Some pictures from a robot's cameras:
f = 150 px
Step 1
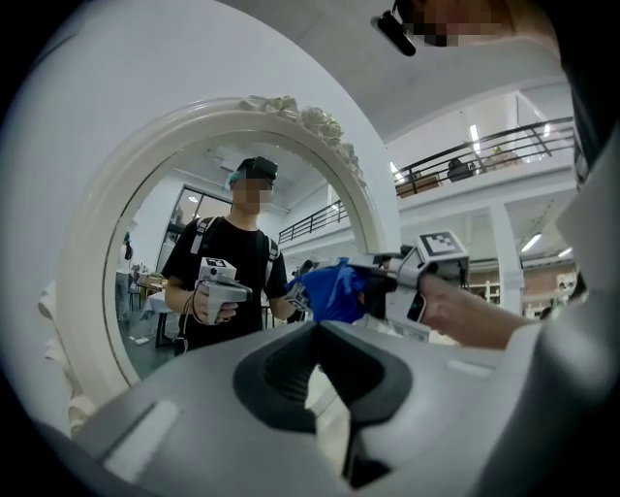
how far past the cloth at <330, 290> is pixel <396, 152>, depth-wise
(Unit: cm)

About 246.0cm.

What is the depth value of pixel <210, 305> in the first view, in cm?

About 25.9cm.

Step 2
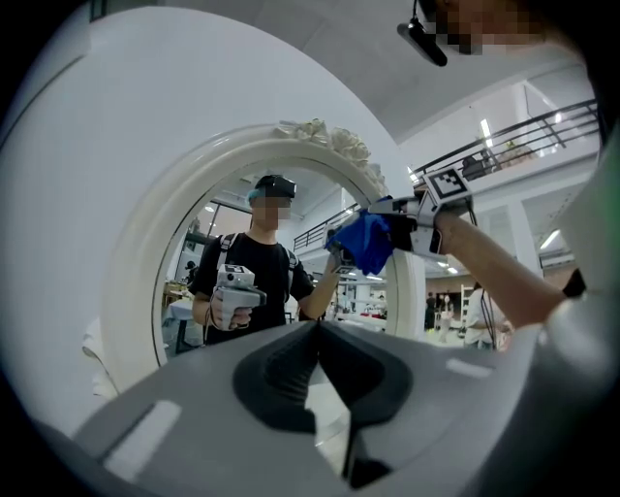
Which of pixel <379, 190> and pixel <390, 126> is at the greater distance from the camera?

Pixel <390, 126>.

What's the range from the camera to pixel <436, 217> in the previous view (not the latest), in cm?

About 185.7cm.

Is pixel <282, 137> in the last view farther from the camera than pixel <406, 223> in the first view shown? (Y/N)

N.

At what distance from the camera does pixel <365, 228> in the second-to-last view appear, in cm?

About 33.7cm.

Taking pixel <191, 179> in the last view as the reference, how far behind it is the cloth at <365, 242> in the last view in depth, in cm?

About 16.1cm.

